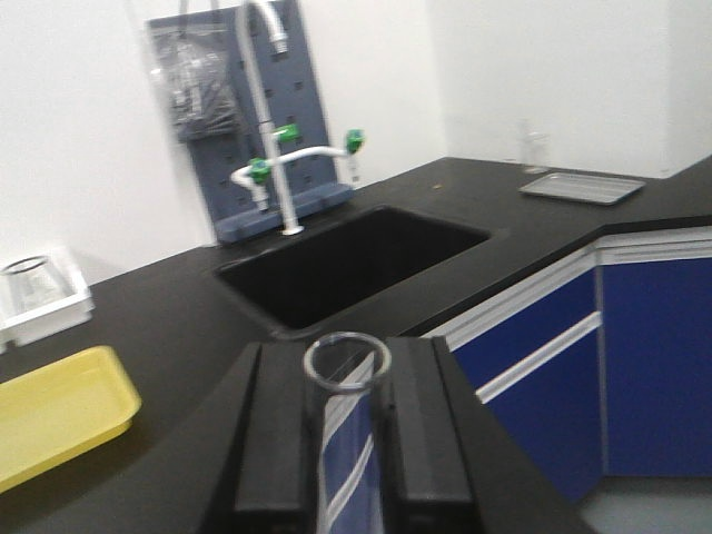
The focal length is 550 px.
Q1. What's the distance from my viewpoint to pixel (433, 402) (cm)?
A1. 9.8 cm

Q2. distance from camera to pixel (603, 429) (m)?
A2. 1.352 m

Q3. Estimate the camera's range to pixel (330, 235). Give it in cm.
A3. 138.1 cm

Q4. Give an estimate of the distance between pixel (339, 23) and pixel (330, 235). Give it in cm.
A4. 60.9 cm

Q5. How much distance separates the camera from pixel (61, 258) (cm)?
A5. 120.3 cm

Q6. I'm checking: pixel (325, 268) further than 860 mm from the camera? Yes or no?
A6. yes

